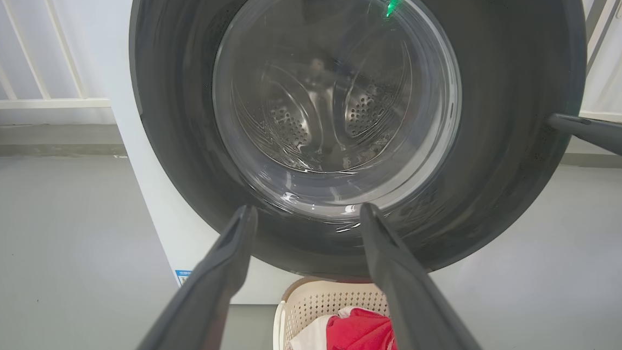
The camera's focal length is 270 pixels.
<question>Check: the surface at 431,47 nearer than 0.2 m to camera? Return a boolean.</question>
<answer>False</answer>
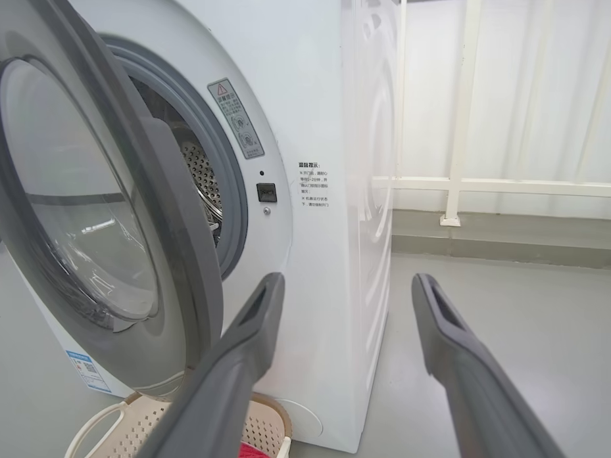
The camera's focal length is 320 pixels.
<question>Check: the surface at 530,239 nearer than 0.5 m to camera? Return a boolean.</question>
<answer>False</answer>
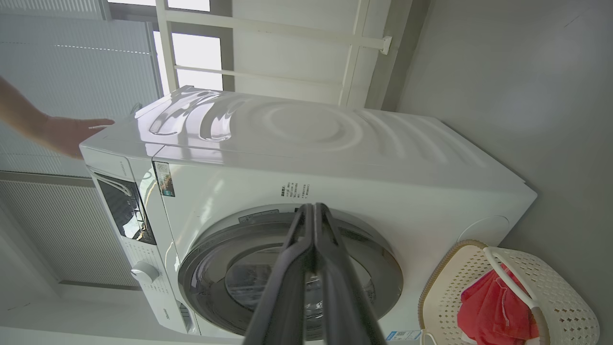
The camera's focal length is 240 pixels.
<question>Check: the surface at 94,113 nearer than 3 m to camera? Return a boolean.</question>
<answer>True</answer>
